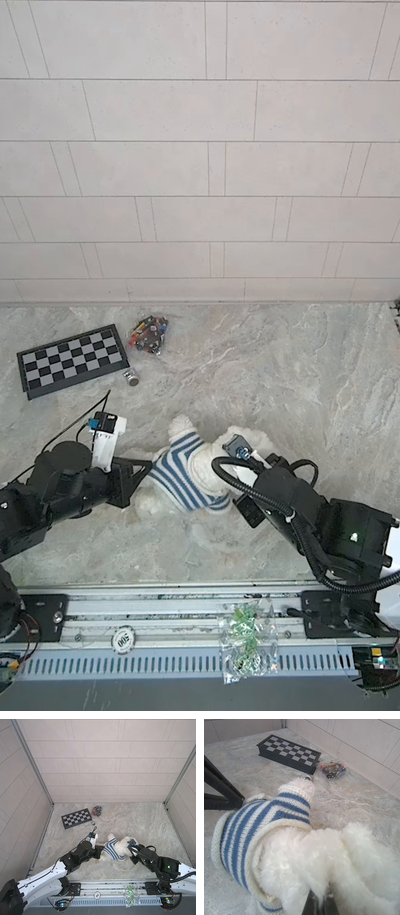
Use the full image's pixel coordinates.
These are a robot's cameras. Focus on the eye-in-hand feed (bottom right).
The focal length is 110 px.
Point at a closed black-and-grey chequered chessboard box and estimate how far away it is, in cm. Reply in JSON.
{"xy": [288, 753], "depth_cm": 46.7}
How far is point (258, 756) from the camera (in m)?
0.475
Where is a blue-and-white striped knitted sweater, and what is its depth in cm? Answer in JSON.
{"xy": [243, 834], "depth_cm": 11.5}
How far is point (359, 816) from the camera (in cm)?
40.9
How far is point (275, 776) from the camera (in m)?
0.430
